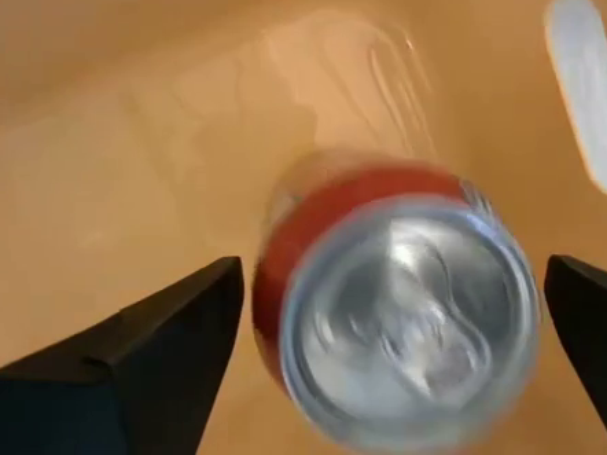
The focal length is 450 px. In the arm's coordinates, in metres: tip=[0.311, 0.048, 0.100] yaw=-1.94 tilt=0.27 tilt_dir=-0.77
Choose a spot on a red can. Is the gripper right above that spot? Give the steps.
Red can: pixel (393, 309)
Spot straight below the gripper: (402, 286)
Error right in the image ≈ -0.004 m
Error up in the image ≈ -0.001 m
Image right, in the arm's axes = (cos(yaw), sin(yaw)) = (cos(-1.94), sin(-1.94)) = (-0.361, -0.933)
Image up, in the arm's axes = (-sin(yaw), cos(yaw)) = (0.933, -0.361)
Move = error right × image right + error up × image up = -0.004 × (-0.361, -0.933) + (-0.001) × (0.933, -0.361) = (0.001, 0.004) m
Target = tip + move = (0.311, 0.048) + (0.001, 0.004) = (0.312, 0.052) m
Length of the move = √(0.001² + 0.004²) = 0.004 m
Lined up (within 0.02 m)? 0.004 < 0.02, so yes
